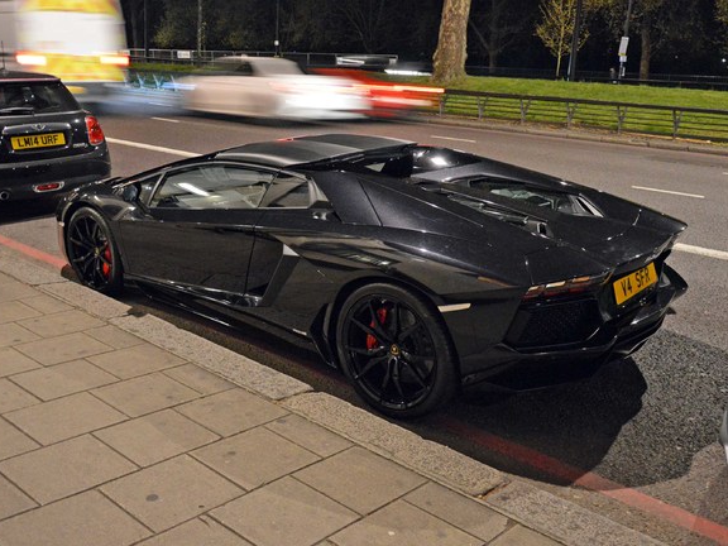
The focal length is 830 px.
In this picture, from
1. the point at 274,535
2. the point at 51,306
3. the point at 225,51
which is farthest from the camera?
the point at 225,51

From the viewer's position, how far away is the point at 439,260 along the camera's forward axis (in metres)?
3.78

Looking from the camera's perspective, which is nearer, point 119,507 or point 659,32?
point 119,507

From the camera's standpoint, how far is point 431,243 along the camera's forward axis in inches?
153

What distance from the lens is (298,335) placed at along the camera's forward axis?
14.5ft

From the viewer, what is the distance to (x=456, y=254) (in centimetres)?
379

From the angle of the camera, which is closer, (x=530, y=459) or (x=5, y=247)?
(x=530, y=459)

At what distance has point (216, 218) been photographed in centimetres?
484

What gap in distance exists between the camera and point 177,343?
15.6 feet

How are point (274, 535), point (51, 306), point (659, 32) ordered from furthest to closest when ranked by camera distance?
point (659, 32), point (51, 306), point (274, 535)

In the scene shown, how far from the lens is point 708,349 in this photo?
16.8 feet

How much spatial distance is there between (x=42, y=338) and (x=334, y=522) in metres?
2.57

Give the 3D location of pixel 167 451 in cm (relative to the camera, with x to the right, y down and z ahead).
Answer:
(-82, 75, 347)

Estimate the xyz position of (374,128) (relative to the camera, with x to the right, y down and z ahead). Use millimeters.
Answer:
(233, -3137, 17937)

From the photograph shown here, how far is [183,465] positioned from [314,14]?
179 ft

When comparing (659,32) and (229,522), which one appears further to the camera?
(659,32)

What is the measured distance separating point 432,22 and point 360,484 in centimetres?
5297

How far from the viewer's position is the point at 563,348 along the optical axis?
3.71m

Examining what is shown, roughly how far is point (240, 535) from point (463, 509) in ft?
2.71

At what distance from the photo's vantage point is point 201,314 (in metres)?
5.04

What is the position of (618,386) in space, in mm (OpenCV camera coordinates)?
(1404, 624, 4562)

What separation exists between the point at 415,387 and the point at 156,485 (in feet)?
4.50

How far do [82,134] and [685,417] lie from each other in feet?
21.8
